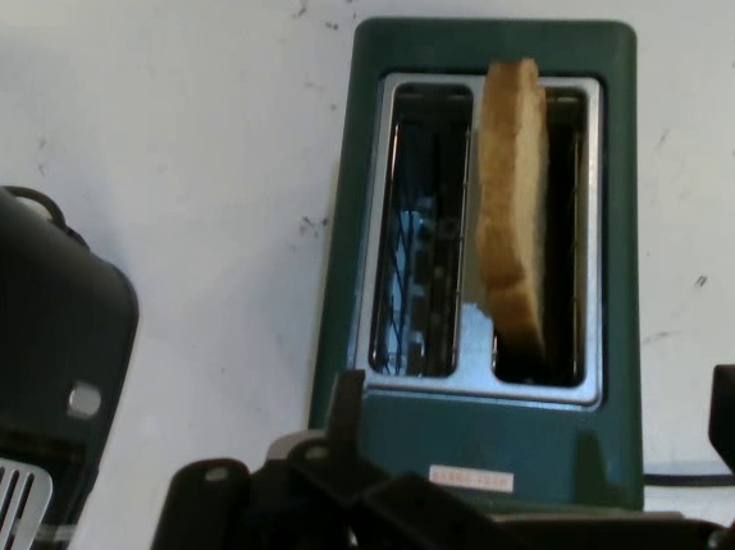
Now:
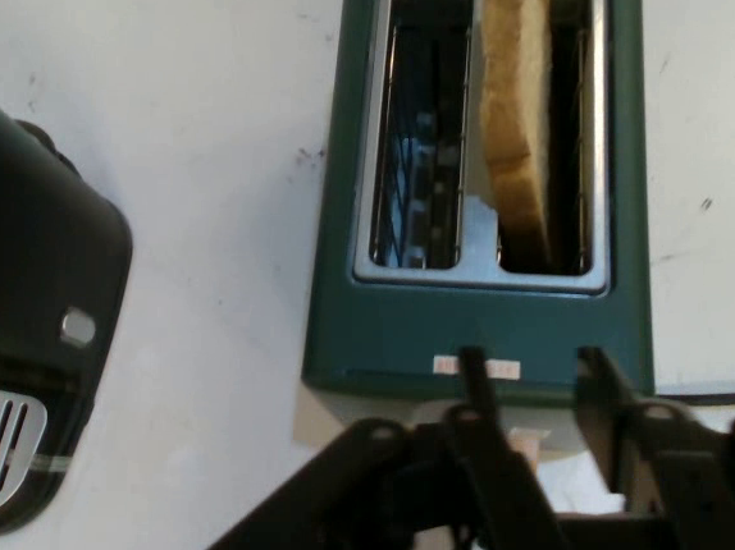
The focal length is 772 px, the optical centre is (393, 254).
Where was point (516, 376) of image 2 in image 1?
[509, 489]
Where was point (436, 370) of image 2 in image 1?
[431, 478]
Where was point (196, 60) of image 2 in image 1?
[204, 127]
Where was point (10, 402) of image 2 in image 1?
[17, 471]
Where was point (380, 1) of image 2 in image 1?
[383, 105]
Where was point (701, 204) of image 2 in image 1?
[696, 280]
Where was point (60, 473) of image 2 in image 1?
[65, 542]
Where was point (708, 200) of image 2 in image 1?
[703, 276]
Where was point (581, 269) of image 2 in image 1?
[575, 376]
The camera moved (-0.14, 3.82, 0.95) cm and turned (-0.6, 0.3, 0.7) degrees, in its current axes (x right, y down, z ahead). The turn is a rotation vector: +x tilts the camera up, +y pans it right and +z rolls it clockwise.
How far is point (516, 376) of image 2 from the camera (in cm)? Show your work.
Same point in image 1: (509, 489)
Lens distortion: small
Without the rotation = (509, 489) rotated by (0.6, -0.3, -0.7) degrees = (507, 479)
Disparity in y = 479 - 376 = 103 px
Pixels from centre = 479 - 254 = 225 px
Depth = (focal length * move down - pixels from centre * move ahead) / disparity = (772 * 3.82 - 225 * 0.95) / 103 = (2949.04 - 213.75) / 103 = 2735.29 / 103 = 26.6 cm
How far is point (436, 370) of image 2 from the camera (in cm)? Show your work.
Same point in image 1: (431, 478)
Lens distortion: small
Without the rotation = (431, 478) rotated by (0.6, -0.3, -0.7) degrees = (430, 469)
Disparity in y = 469 - 370 = 99 px
Pixels from centre = 469 - 254 = 215 px
Depth = (focal length * move down - pixels from centre * move ahead) / disparity = (772 * 3.82 - 215 * 0.95) / 99 = (2949.04 - 204.25) / 99 = 2744.79 / 99 = 27.7 cm
